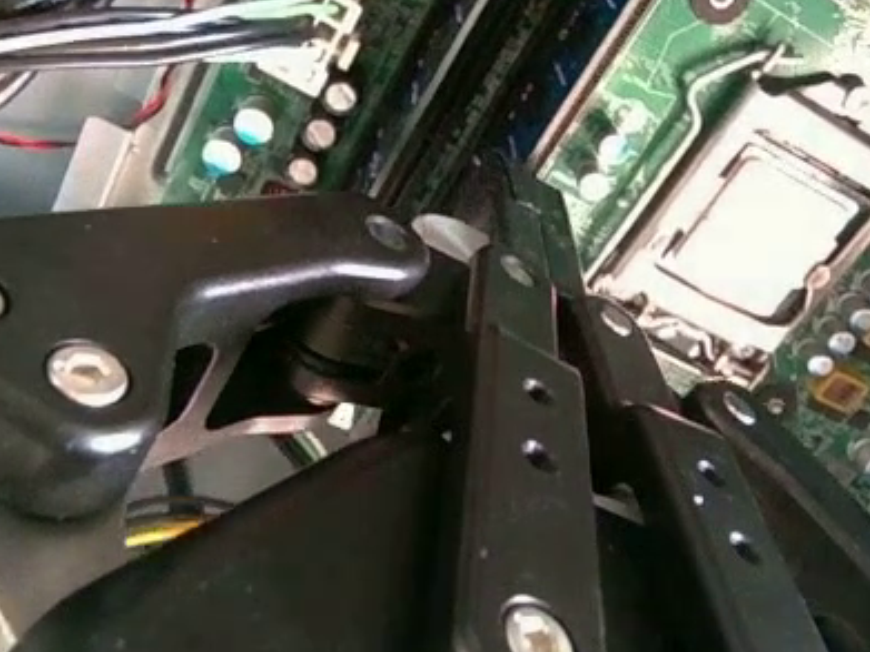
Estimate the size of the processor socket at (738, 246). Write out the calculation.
Actual size ≈ 5.6 cm
Opposite edges: (674, 319), (847, 125)
Apparent size = √((847 - 674)² + (319 - 125)²) = 260 px
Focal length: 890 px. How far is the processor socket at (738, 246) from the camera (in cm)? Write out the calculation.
Distance from the camera = focal length × actual size / apparent size = 890 × 5.6 / 260 = 19.2 cm
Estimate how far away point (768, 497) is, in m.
0.108
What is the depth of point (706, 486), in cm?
9.3
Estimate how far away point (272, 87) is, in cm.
17.3
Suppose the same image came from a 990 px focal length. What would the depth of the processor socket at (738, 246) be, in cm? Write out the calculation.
Distance from the camera = focal length × actual size / apparent size = 990 × 5.6 / 260 = 21.3 cm
